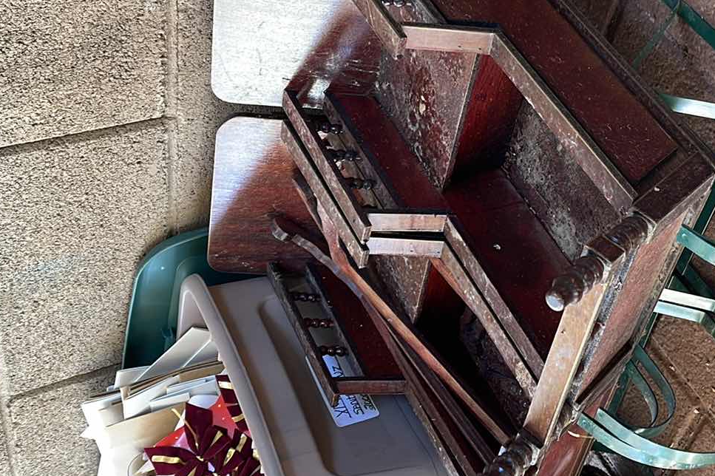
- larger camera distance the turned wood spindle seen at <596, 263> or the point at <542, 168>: point at <542, 168>
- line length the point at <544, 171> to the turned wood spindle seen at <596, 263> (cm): 28.2
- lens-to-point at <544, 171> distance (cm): 101.3
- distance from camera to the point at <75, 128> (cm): 110.8
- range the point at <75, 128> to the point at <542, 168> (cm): 54.3
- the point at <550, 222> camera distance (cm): 100.6
